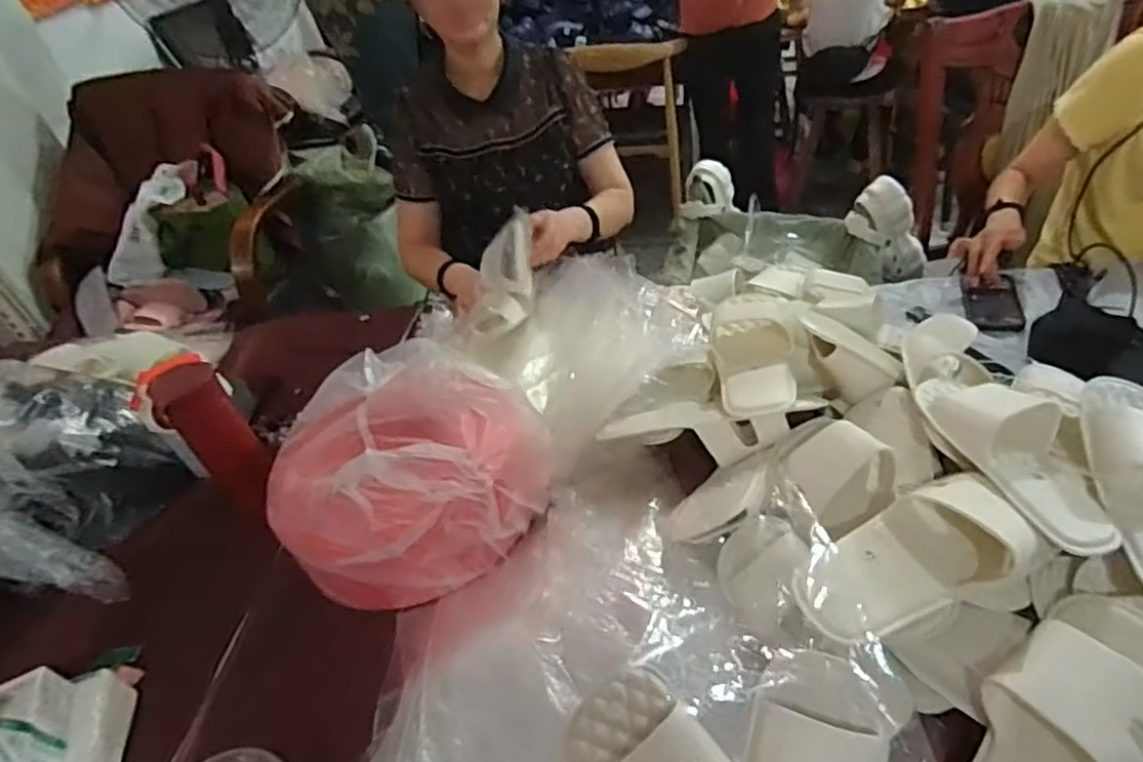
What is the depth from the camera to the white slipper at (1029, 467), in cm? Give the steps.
Opposite edges: (926, 380), (1118, 547)
True size across the line of sight ≈ 24.8 cm
Apparent size = √((1118 - 926)² + (547 - 380)²) = 254 px
Focal length ≈ 650 px
Depth = focal length · true size / apparent size = 650 · 24.8 / 254 = 63.5 cm
